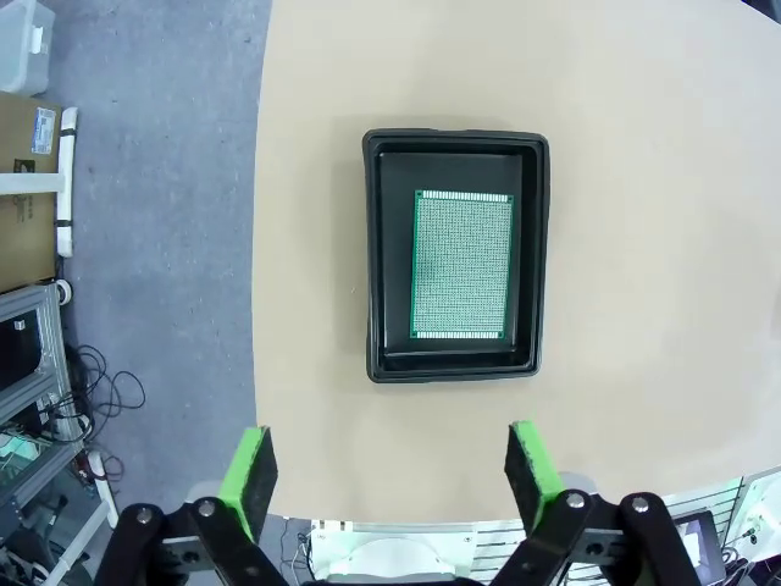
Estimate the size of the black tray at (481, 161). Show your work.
Actual span: about 18.8 cm
Edges: (455, 132), (455, 379)
Apparent span = 379 - 132 = 247 px
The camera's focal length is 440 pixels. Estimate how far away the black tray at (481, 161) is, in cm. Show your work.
Distance from the camera = focal length * actual span / apparent span = 440 * 18.8 / 247 = 33.5 cm
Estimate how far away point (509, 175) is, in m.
0.333
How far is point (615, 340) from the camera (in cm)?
37.0
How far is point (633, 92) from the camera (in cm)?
32.1
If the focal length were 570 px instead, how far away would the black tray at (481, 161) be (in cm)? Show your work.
Distance from the camera = focal length * actual span / apparent span = 570 * 18.8 / 247 = 43.4 cm
